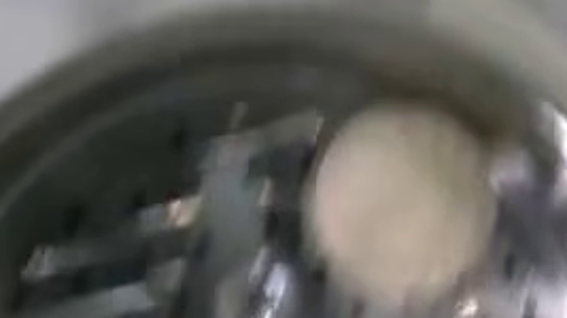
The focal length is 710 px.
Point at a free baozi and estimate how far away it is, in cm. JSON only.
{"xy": [398, 193], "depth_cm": 26.6}
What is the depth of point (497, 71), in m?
0.251
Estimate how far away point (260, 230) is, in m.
0.297
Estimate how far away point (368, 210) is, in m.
0.272
